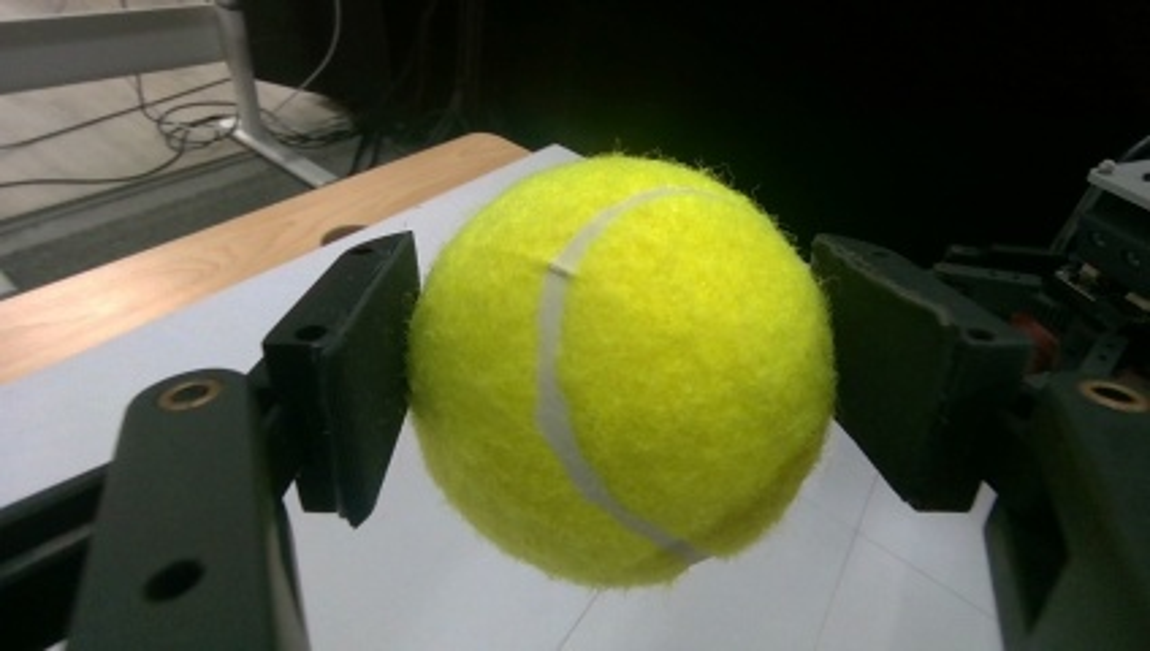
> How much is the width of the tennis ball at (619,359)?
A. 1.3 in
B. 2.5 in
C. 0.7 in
B
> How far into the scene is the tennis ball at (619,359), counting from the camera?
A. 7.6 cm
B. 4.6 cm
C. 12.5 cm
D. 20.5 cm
A
